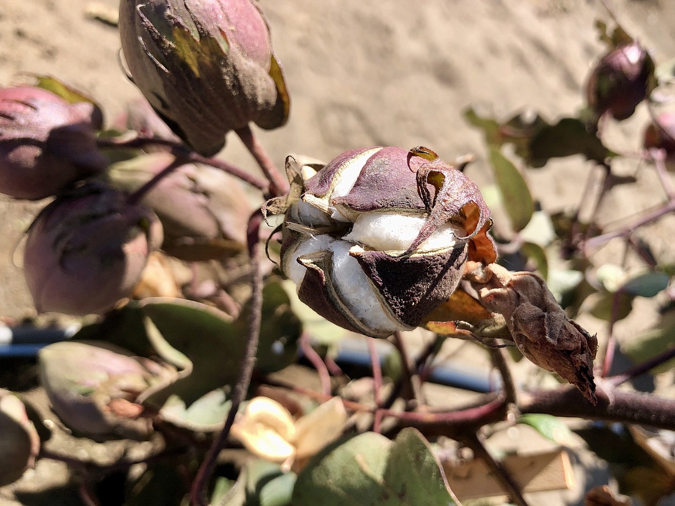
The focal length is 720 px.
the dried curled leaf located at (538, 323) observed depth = 11 centimetres.
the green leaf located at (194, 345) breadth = 3 centimetres.
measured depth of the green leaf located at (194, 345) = 18 centimetres.
